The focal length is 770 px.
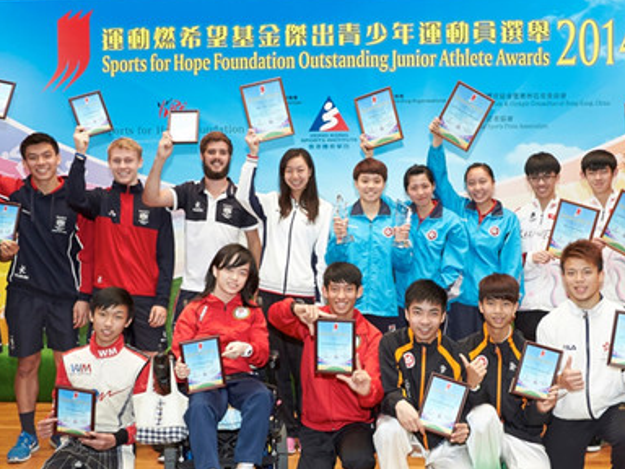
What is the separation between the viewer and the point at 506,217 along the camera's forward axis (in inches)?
169

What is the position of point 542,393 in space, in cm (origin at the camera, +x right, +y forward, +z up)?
(97, 318, -67)

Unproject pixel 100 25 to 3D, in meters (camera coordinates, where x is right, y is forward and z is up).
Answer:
(-1.55, 5.92, 1.54)

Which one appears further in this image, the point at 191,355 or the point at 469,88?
the point at 469,88

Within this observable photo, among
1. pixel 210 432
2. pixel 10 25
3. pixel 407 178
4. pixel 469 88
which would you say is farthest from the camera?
pixel 10 25

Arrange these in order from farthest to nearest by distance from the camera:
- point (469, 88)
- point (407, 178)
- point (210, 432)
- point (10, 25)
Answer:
point (10, 25)
point (469, 88)
point (407, 178)
point (210, 432)

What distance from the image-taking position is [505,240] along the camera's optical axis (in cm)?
426

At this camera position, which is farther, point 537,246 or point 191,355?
point 537,246

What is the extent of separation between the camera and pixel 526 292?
171 inches

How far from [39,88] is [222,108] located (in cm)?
139

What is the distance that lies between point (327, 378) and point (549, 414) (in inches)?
41.0

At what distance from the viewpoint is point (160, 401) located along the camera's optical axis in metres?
3.40

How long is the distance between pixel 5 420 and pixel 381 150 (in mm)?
3148

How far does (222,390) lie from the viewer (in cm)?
346

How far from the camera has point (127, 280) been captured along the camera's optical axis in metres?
4.34

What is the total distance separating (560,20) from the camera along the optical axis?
5458 mm

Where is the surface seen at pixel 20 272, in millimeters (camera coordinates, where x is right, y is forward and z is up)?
(-1608, 4446, -215)

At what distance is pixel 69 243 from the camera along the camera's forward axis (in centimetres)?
450

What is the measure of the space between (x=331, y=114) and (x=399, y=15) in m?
0.87

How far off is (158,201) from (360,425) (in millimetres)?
1683

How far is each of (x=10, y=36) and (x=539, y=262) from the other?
428 cm

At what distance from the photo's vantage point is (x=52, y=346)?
4506mm

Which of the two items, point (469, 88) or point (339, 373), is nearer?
point (339, 373)
